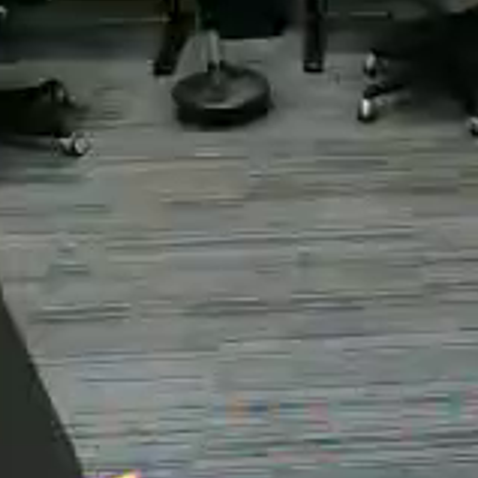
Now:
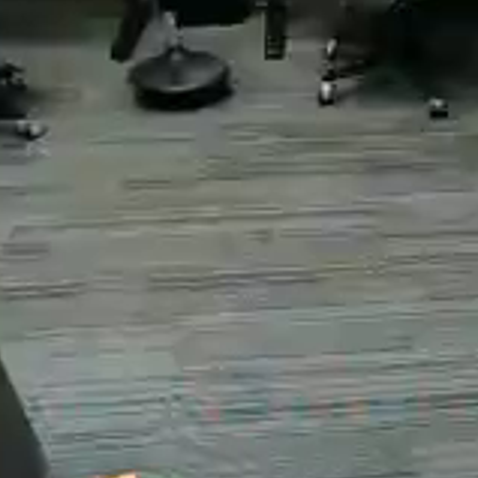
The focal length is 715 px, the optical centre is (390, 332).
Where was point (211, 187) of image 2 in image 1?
[250, 208]
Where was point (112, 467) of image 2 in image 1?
out of view
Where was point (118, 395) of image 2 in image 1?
[157, 423]
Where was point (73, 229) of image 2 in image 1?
[114, 250]
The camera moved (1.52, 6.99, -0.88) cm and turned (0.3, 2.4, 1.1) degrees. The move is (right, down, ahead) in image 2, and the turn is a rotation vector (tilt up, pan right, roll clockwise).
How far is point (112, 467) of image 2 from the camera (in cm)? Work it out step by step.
In image 1: out of view, so can't triangulate
Estimated depth ≈ 121.7 cm
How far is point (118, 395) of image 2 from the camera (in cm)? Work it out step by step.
In image 1: (157, 423)
Lens distortion: small
Without the rotation = (157, 423) rotated by (-0.3, -2.4, -1.1) degrees = (125, 433)
Parallax in y = 433 - 395 = 38 px
Pixels from centre = 433 - 332 = 101 px
Depth = (focal length · move down - pixels from centre · move ahead) / parallax = (715 · 6.99 - 101 · (-0.88)) / 38 = (4997.85 - (-88.88)) / 38 = 5086.73 / 38 = 133.9 cm
